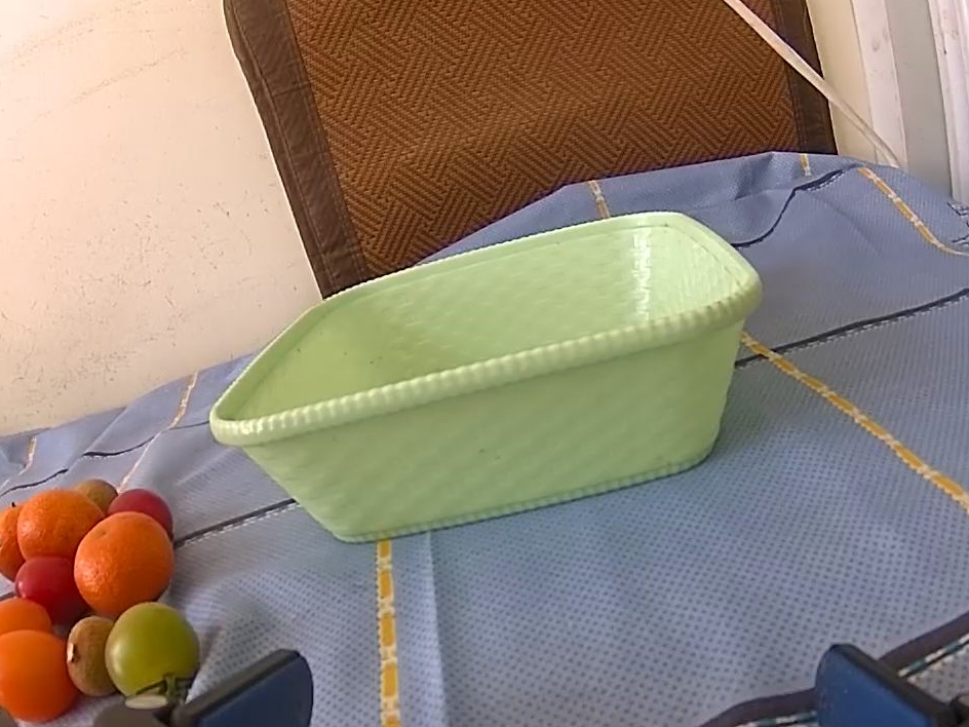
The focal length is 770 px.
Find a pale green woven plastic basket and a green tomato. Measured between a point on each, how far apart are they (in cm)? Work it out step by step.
Pale green woven plastic basket: pixel (565, 364), depth ≈ 20.0 cm
Green tomato: pixel (154, 642), depth ≈ 18.5 cm
Offset in the image plane ≈ 13.4 cm
Depth offset = 20.0 - 18.5 = 1.5 cm
Distance = sqrt(offset in the image plane^2 + depth offset^2) = sqrt(13.4^2 + 1.5^2) = 13.5 cm
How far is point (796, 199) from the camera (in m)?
0.431
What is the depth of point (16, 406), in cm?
49.0
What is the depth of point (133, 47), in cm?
40.0
